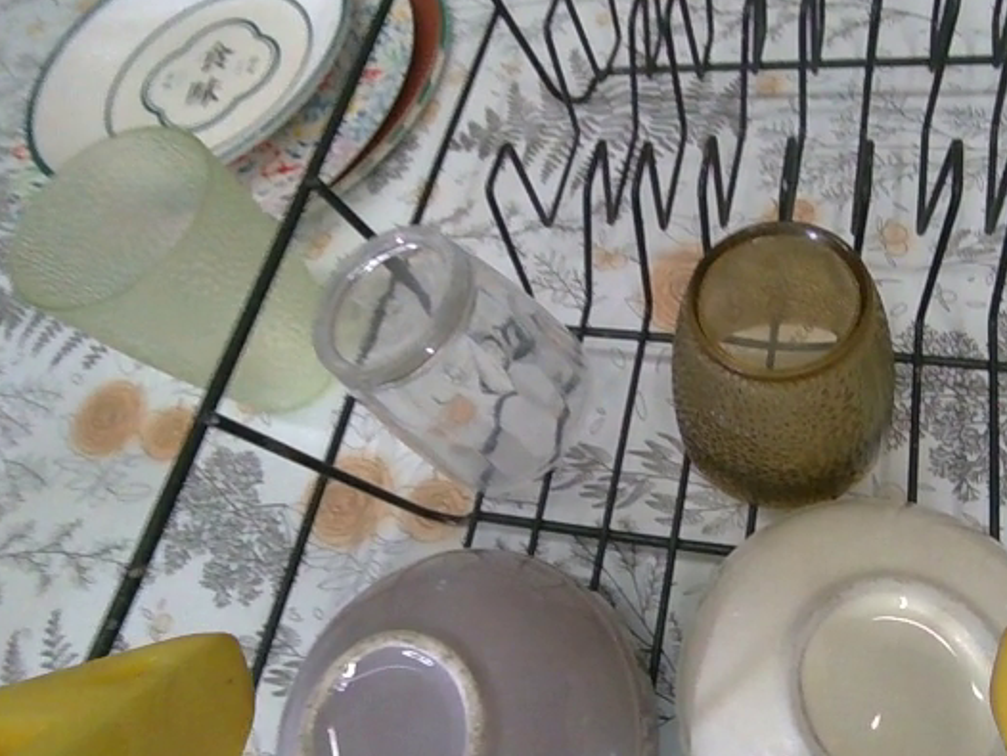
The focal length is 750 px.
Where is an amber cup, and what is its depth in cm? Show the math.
Pixel: (783, 372)
Edges: (672, 364), (893, 364)
Span in the image = 893 - 672 = 221 px
True span: about 6.1 cm
Depth = focal length * true span / span in the image = 750 * 6.1 / 221 = 20.7 cm
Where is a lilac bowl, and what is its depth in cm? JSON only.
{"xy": [473, 701], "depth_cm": 18.3}
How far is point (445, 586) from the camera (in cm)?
21.1
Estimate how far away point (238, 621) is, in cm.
30.5
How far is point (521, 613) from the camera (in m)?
0.205
